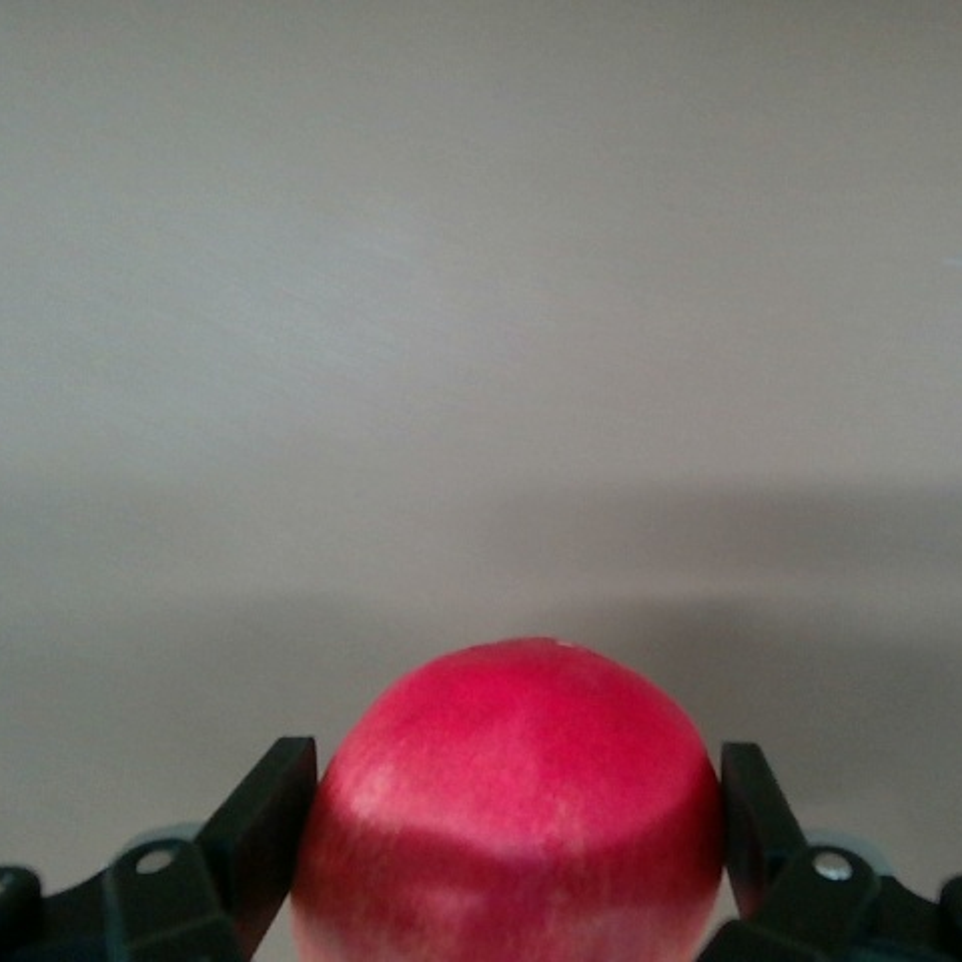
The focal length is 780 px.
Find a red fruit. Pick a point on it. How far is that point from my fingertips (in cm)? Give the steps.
Where the fingertips would meet: pixel (525, 766), depth ≈ 16.4 cm
Red fruit: pixel (516, 810), depth ≈ 12.4 cm
Forward = object depth − fingertip depth = 12.4 − 16.4 = -4.0 cm
Right of the fingertips ≈ 0.1 cm
Down from the fingertips ≈ -0.8 cm
Total distance = √(forward² + right² + down²) = √((-4.0)² + 0.1² + (-0.8)²) = 4.1 cm
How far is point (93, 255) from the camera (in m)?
0.283
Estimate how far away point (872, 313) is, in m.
0.275
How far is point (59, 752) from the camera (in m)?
0.297
